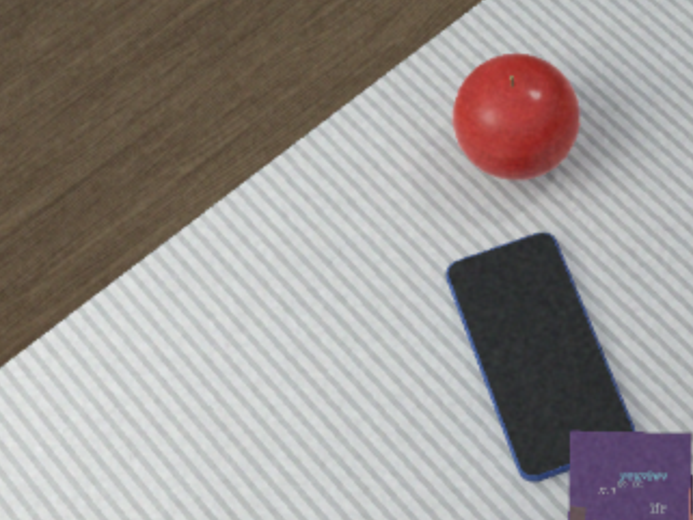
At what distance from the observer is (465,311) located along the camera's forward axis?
983 millimetres

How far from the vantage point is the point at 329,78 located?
2.168m

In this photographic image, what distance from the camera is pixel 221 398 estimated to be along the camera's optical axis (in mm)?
993

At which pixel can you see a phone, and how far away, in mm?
(536,350), 964 mm

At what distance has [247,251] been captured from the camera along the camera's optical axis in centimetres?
103.7

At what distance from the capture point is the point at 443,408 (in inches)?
38.01

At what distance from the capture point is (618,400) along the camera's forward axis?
0.940 metres

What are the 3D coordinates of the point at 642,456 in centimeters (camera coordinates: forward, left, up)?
(79.9, -15.4, -10.3)

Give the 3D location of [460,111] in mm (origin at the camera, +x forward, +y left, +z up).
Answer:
(988, -73, 95)

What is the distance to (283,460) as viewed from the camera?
3.175ft

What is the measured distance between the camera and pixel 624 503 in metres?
0.789
